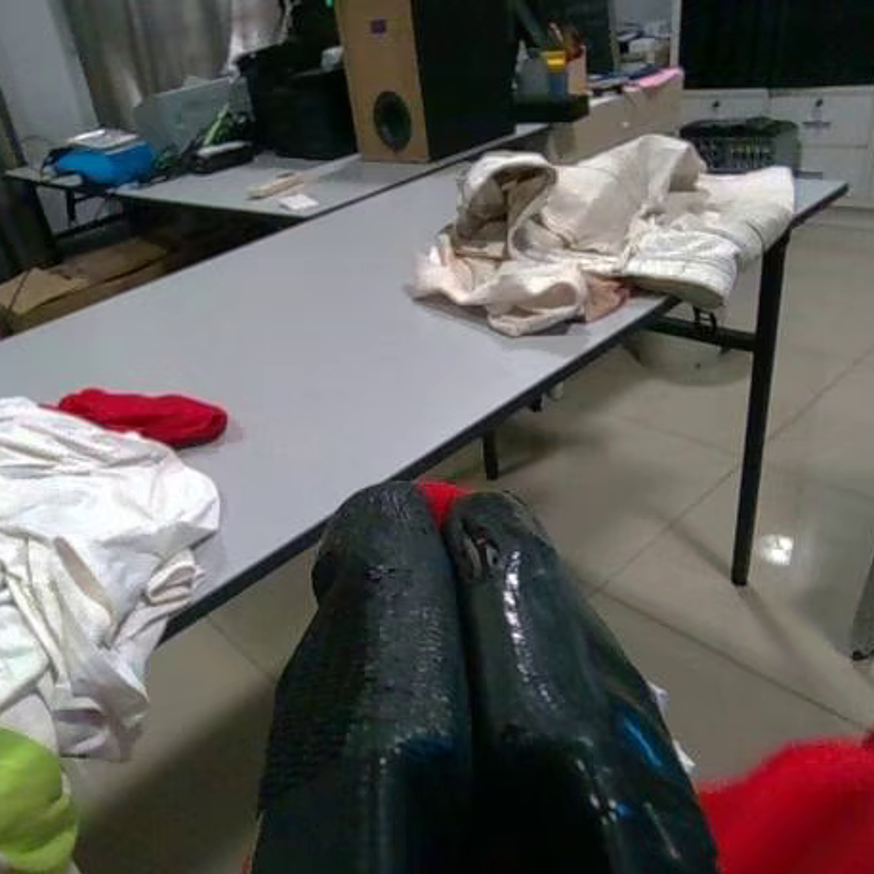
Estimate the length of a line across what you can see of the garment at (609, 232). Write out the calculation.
Real span ≈ 44.3 cm
Edge pixels: (428, 252), (792, 212)
Span in pixels = √((792 - 428)² + (252 - 212)²) = 366 px
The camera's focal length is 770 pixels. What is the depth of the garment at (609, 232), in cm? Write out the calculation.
Depth = focal length · real span / span in pixels = 770 · 44.3 / 366 = 93.2 cm
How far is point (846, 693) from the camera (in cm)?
120.7
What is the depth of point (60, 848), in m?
0.472
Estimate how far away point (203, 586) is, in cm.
54.9
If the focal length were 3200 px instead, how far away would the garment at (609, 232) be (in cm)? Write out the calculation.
Depth = focal length · real span / span in pixels = 3200 · 44.3 / 366 = 387.3 cm
